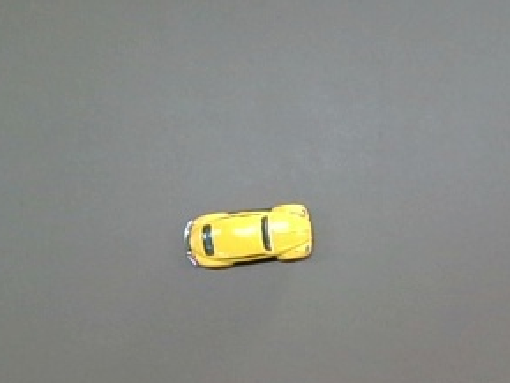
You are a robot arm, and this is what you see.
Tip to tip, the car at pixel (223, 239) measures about eleven centimetres.
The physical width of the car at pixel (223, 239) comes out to four centimetres.
